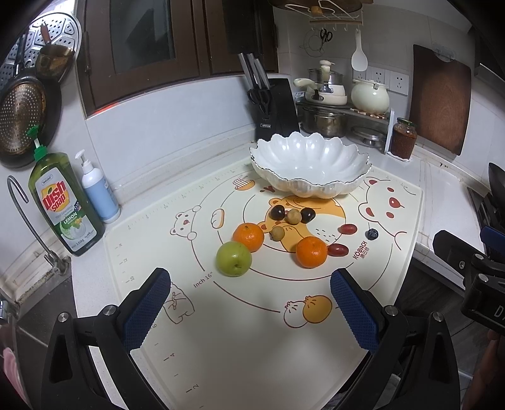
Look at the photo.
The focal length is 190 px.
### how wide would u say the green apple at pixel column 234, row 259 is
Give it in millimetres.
Somewhere near 48mm.

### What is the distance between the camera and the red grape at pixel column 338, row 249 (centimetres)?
About 26.7cm.

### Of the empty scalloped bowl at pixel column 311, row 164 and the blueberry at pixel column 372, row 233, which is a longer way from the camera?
The empty scalloped bowl sits farther back.

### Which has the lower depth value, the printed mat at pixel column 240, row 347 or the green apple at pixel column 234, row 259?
The printed mat is nearer.

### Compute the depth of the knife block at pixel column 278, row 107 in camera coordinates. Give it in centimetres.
I'd say 54.5cm.

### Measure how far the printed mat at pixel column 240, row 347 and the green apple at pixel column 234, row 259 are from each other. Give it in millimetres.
Approximately 113mm.

